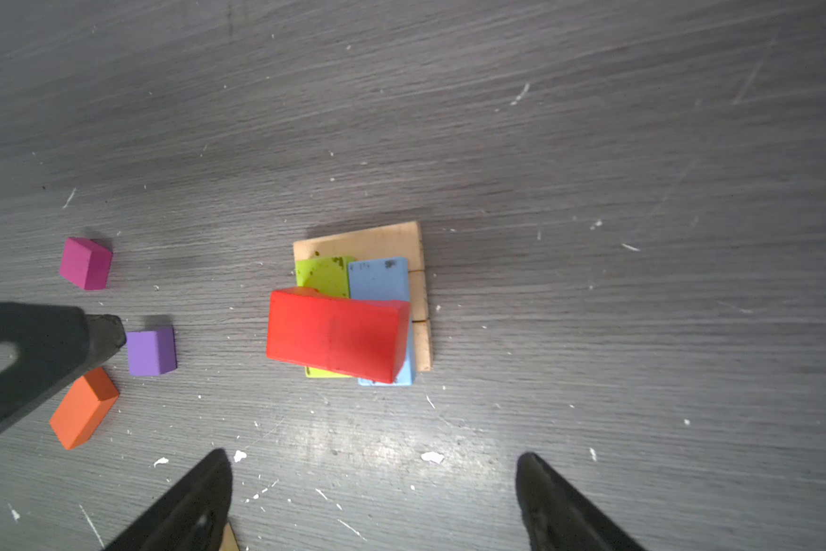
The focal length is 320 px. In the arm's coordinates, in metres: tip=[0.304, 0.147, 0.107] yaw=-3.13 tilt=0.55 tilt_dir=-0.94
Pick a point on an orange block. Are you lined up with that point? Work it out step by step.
Orange block: at (91, 397)
Where the gripper would land: (428, 373)
Gap right in the picture ≈ -0.262 m
Gap up in the picture ≈ -0.036 m
Picture right, in the arm's axes = (cos(yaw), sin(yaw)) = (cos(-3.13), sin(-3.13)) = (-1.000, -0.012)
Picture up, in the arm's axes = (-sin(yaw), cos(yaw)) = (0.012, -1.000)
Move = gap right × picture right + gap up × picture up = -0.262 × (-1.000, -0.012) + (-0.036) × (0.012, -1.000) = (0.262, 0.039) m
Target = tip + move = (0.304, 0.147) + (0.262, 0.039) = (0.566, 0.186) m
Distance to move = √(0.262² + 0.039²) = 0.265 m
Lined up (within 0.02 m)? 0.265 ≥ 0.02, so no
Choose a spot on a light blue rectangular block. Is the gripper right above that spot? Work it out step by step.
Light blue rectangular block: at (378, 278)
Where the gripper would land: (428, 373)
Gap right in the picture ≈ -0.019 m
Gap up in the picture ≈ 0.051 m
Picture right, in the arm's axes = (cos(yaw), sin(yaw)) = (cos(-3.13), sin(-3.13)) = (-1.000, -0.012)
Picture up, in the arm's axes = (-sin(yaw), cos(yaw)) = (0.012, -1.000)
Move = gap right × picture right + gap up × picture up = -0.019 × (-1.000, -0.012) + 0.051 × (0.012, -1.000) = (0.020, -0.051) m
Target = tip + move = (0.304, 0.147) + (0.020, -0.051) = (0.324, 0.096) m
Distance to move = √(0.020² + (-0.051)²) = 0.055 m
Lined up (within 0.02 m)? 0.055 ≥ 0.02, so no
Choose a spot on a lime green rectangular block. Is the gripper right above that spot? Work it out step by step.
Lime green rectangular block: at (322, 275)
Where the gripper would land: (428, 373)
Gap right in the picture ≈ -0.050 m
Gap up in the picture ≈ 0.054 m
Picture right, in the arm's axes = (cos(yaw), sin(yaw)) = (cos(-3.13), sin(-3.13)) = (-1.000, -0.012)
Picture up, in the arm's axes = (-sin(yaw), cos(yaw)) = (0.012, -1.000)
Move = gap right × picture right + gap up × picture up = -0.050 × (-1.000, -0.012) + 0.054 × (0.012, -1.000) = (0.051, -0.053) m
Target = tip + move = (0.304, 0.147) + (0.051, -0.053) = (0.355, 0.094) m
Distance to move = √(0.051² + (-0.053)²) = 0.074 m
Lined up (within 0.02 m)? 0.074 ≥ 0.02, so no
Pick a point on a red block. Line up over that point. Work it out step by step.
Red block: at (343, 336)
Where the gripper would land: (428, 373)
Gap right in the picture ≈ -0.025 m
Gap up in the picture ≈ 0.029 m
Picture right, in the arm's axes = (cos(yaw), sin(yaw)) = (cos(-3.13), sin(-3.13)) = (-1.000, -0.012)
Picture up, in the arm's axes = (-sin(yaw), cos(yaw)) = (0.012, -1.000)
Move = gap right × picture right + gap up × picture up = -0.025 × (-1.000, -0.012) + 0.029 × (0.012, -1.000) = (0.025, -0.029) m
Target = tip + move = (0.304, 0.147) + (0.025, -0.029) = (0.329, 0.118) m
Distance to move = √(0.025² + (-0.029)²) = 0.038 m
Lined up before moving (within 0.02 m)? 0.038 ≥ 0.02, so no
